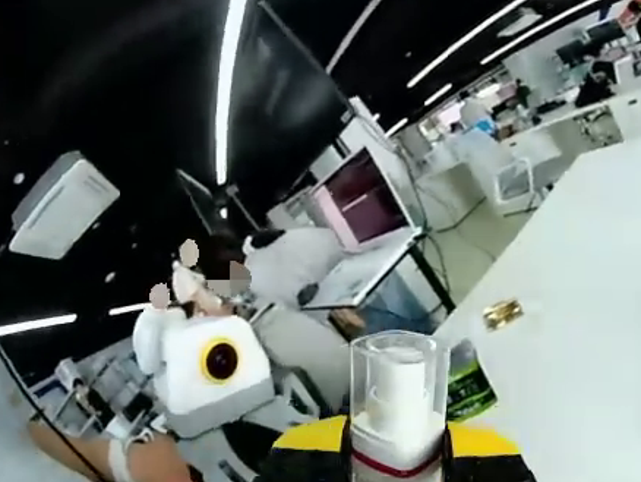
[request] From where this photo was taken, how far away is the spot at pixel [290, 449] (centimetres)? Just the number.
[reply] 7.6
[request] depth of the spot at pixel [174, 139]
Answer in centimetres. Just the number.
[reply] 282.6
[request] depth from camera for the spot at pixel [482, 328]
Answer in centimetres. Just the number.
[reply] 42.4
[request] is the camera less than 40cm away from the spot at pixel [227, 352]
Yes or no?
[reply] Yes
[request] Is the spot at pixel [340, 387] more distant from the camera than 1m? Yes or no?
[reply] Yes
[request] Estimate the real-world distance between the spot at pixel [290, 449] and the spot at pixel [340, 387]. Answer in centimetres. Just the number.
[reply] 182.3
